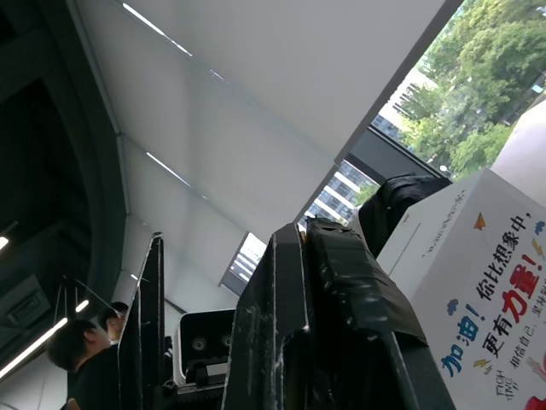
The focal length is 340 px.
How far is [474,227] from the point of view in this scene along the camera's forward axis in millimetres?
223

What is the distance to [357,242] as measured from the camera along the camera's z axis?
0.079 meters

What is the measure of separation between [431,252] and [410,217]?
0.096m

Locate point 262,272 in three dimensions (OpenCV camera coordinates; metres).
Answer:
(-0.001, 0.014, 0.073)

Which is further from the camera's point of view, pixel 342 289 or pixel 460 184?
pixel 460 184

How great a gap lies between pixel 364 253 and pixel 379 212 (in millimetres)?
977

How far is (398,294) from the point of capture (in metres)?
0.066

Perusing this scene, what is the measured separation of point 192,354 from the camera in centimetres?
15.9

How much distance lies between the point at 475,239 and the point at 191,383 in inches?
7.65

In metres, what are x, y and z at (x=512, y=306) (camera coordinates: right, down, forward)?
(0.160, 0.065, 0.218)

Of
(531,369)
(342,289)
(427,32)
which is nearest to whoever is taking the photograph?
(342,289)

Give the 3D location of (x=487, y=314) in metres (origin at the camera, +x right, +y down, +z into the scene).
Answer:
(0.142, 0.070, 0.215)

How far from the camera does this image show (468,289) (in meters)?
0.215

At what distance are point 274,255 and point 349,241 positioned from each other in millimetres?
18

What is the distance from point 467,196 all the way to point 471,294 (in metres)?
0.066

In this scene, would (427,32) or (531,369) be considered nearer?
(531,369)

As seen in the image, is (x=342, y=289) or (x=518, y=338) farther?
(x=518, y=338)

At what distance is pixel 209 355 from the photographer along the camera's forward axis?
0.161m

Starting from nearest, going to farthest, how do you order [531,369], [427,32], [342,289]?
[342,289] < [531,369] < [427,32]

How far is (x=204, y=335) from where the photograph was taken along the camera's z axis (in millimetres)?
168

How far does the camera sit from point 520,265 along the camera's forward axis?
22.2 cm

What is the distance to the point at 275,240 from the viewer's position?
82 millimetres
